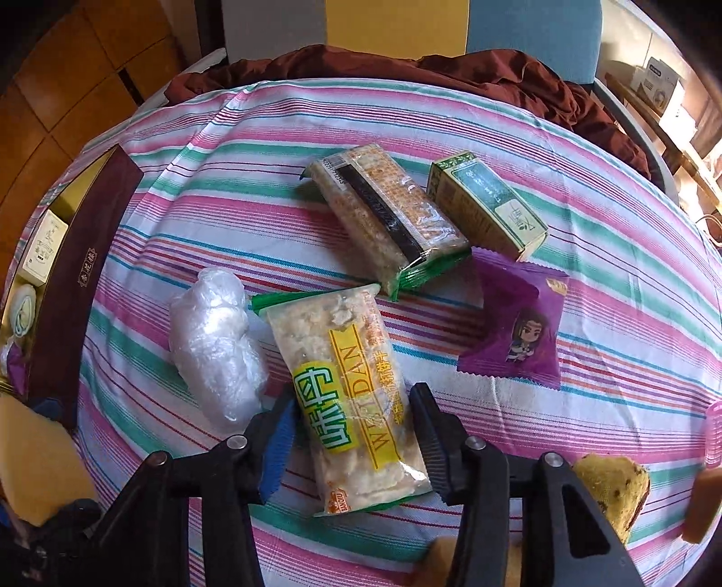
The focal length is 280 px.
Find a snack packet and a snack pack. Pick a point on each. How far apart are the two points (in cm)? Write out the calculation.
Snack packet: pixel (332, 339), depth ≈ 11.0 cm
Snack pack: pixel (409, 243), depth ≈ 12.7 cm
Difference across the image ≈ 5.6 cm
Depth difference = 12.7 − 11.0 = 1.7 cm
Total distance = √(difference across the image² + depth difference²) = √(5.6² + 1.7²) = 5.9 cm
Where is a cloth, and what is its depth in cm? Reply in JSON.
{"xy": [221, 196], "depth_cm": 17.4}
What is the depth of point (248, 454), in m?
0.07
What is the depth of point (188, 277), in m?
0.15
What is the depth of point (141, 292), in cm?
15.1
